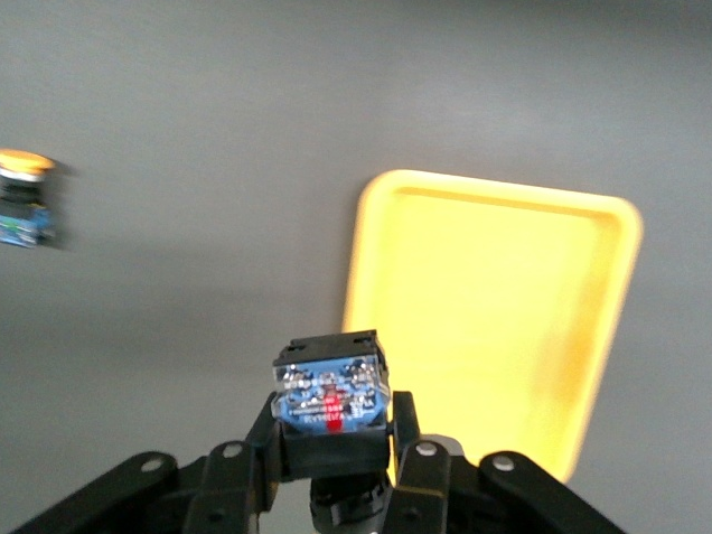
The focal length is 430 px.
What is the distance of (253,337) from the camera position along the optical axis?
0.441 meters

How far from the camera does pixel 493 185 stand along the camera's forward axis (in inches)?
15.35

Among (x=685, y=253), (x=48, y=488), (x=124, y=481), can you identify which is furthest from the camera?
(x=48, y=488)

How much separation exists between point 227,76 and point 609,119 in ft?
1.159

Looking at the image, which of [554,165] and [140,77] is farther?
[554,165]

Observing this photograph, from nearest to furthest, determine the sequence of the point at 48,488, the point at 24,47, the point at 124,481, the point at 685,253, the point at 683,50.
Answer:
the point at 124,481
the point at 24,47
the point at 683,50
the point at 685,253
the point at 48,488

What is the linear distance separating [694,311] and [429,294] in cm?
29.5

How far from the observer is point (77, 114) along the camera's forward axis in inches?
14.92

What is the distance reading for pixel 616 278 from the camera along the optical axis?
1.364 ft

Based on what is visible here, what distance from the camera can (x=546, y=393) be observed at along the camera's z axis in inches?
18.68

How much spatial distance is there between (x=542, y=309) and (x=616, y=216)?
0.114 m

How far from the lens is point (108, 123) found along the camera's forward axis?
0.382 m

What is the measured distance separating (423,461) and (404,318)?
33.2 centimetres

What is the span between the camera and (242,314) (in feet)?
1.423

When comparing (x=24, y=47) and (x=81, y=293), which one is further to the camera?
(x=81, y=293)

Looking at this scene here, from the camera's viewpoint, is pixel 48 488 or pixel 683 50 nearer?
pixel 683 50

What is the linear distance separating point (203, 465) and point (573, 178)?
0.415 m

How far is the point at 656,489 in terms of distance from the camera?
1.708ft

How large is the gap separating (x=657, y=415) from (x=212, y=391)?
0.504 metres

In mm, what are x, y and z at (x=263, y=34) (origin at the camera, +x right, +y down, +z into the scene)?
(-79, -200, 370)

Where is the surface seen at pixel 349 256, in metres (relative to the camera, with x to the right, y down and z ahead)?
(-0.006, -0.010, 0.424)

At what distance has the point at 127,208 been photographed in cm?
40.2

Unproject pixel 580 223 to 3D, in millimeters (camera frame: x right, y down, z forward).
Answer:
(224, -43, 427)
